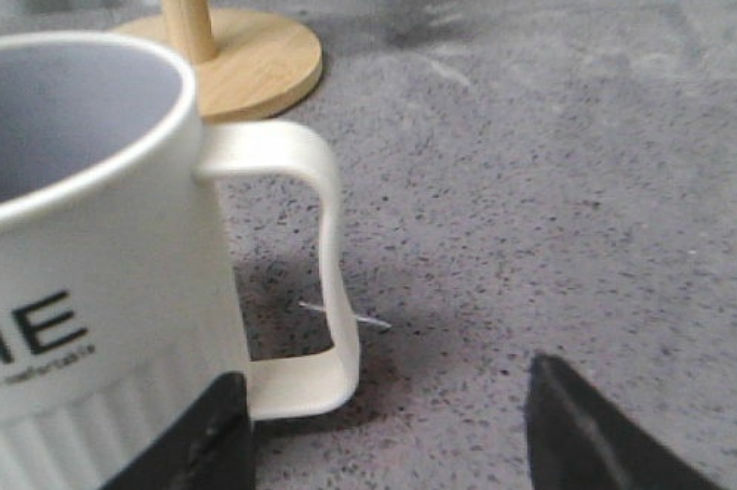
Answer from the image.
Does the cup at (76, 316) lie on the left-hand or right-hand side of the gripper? The answer is left.
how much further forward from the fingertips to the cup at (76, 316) Something like 1.2 cm.
